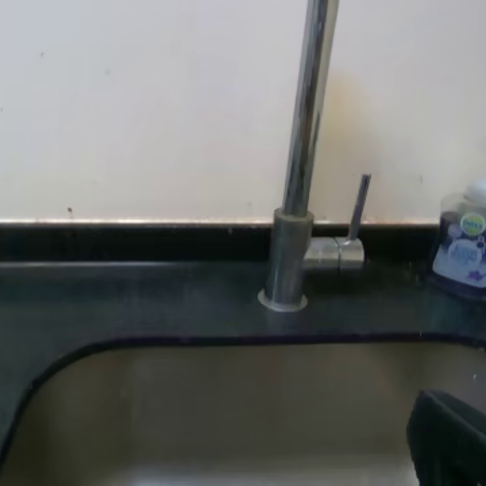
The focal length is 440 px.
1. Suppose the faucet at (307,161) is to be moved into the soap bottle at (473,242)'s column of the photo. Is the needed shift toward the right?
yes
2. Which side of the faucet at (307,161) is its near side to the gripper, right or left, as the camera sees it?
left
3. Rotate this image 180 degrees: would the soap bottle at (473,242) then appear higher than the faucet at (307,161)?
yes
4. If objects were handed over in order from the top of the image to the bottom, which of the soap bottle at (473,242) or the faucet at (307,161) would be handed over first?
the faucet
